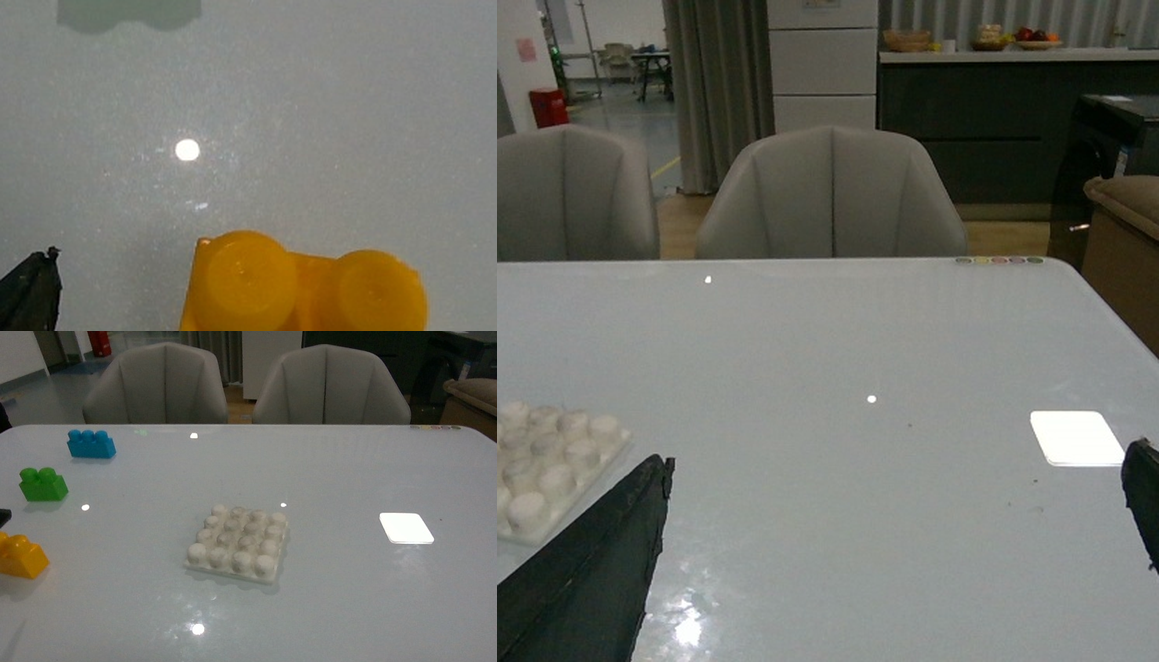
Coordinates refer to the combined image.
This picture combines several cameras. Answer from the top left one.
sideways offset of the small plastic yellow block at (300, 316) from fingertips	Right: 0.8 centimetres.
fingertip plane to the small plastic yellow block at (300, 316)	3.2 centimetres.
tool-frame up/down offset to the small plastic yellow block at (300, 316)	Down: 5.4 centimetres.
